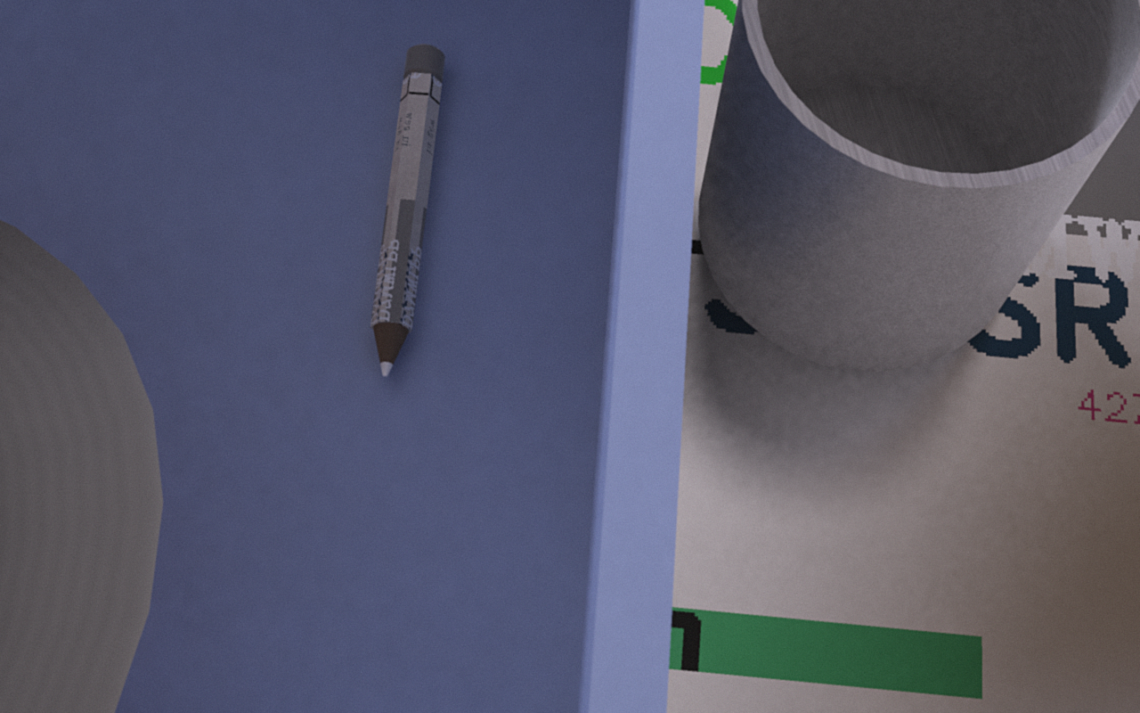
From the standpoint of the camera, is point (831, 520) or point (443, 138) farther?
point (443, 138)

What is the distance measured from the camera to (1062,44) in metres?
0.336

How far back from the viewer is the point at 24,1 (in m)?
0.400

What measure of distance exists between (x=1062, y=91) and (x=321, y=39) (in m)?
0.183

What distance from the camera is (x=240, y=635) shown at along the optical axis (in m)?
0.339

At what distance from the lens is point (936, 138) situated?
15.26 inches

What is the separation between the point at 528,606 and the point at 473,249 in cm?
8.9

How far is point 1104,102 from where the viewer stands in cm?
31.4

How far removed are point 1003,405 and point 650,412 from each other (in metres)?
0.206

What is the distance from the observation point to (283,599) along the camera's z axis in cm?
34.2

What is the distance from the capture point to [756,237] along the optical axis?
1.106 ft

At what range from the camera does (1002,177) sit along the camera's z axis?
0.932ft

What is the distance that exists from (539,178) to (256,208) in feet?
0.229

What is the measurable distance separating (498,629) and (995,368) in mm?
134

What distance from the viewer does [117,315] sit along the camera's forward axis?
367 mm

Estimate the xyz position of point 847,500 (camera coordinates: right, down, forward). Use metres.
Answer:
(0.064, 0.033, 0.356)

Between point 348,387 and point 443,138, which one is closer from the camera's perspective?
point 348,387

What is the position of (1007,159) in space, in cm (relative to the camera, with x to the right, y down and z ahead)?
(10.7, -4.8, 37.8)

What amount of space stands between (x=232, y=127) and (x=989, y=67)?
0.186m

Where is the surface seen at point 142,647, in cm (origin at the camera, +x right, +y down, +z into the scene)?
(-9.4, 6.4, 33.7)
